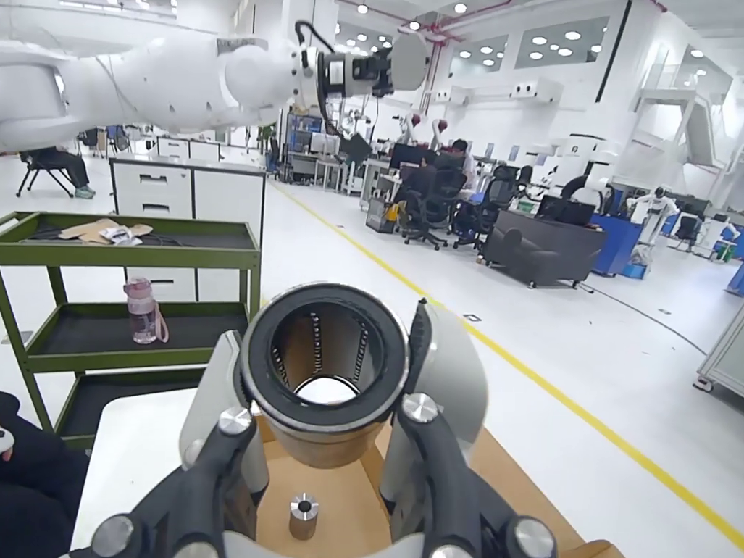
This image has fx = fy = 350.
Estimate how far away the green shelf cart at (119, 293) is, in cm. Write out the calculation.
Physical size ≈ 75.8 cm
Edges: (13, 348), (249, 227)
Size in pixels = √((249 - 13)² + (348 - 227)²) = 265 px
Distance from the camera = focal length · physical size / size in pixels = 350 · 75.8 / 265 = 100.1 cm
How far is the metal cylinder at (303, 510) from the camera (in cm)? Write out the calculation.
Physical size ≈ 6.2 cm
Edges: (302, 539), (305, 493)
Size in pixels = √((305 - 302)² + (539 - 493)²) = 46 px
Distance from the camera = focal length · physical size / size in pixels = 350 · 6.2 / 46 = 47.2 cm
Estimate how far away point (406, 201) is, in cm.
402.2
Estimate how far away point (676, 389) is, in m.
1.999
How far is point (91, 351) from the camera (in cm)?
103.7
